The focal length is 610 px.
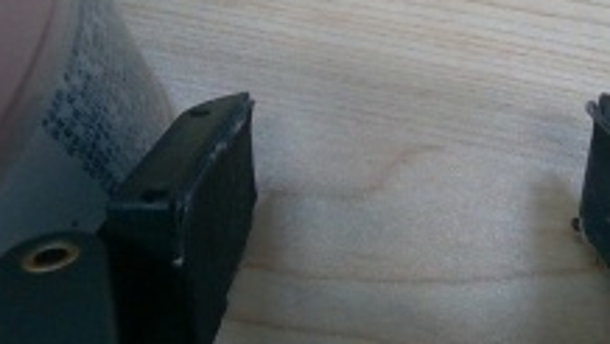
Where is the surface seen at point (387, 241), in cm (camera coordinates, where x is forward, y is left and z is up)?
(10.6, -1.4, -1.2)

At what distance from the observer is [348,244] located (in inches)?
4.19

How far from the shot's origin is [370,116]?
0.382 feet

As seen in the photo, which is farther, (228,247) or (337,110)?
(337,110)

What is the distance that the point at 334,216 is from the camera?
10.9 centimetres

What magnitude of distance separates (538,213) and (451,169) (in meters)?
0.017

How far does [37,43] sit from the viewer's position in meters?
0.066

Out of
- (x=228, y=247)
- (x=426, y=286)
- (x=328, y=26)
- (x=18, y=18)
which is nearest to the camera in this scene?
(x=18, y=18)

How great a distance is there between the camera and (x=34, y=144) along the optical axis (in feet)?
0.231

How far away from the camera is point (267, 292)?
10.5 centimetres

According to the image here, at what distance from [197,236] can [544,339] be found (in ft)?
0.199

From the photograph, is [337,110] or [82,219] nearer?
[82,219]

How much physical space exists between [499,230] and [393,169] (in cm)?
2.2

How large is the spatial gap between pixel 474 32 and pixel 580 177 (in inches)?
1.45

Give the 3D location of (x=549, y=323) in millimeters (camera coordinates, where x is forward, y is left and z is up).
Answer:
(98, -40, -25)

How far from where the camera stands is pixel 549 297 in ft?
0.327

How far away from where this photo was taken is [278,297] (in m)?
0.104

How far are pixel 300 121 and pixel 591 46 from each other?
0.202 feet

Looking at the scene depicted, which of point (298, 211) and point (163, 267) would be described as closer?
point (163, 267)

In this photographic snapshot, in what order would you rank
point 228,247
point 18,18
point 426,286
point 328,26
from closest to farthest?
point 18,18 → point 228,247 → point 426,286 → point 328,26

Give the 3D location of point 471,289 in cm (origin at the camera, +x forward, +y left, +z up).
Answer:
(10.1, -2.8, -2.0)

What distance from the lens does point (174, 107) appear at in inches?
4.74
